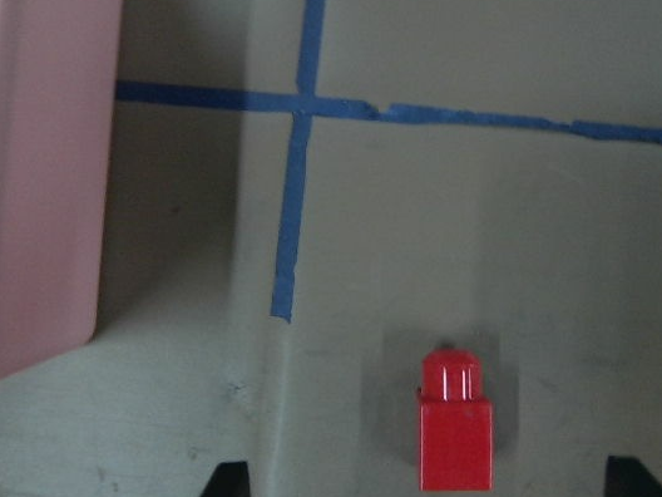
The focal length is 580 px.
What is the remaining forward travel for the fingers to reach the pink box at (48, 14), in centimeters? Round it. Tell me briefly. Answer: Around 7 centimeters to go.
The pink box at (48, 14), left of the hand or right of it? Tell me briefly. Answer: Easy: left.
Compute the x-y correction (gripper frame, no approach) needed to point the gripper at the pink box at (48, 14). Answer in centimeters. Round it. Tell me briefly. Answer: It's 13 centimeters to the left and 14 centimeters up.
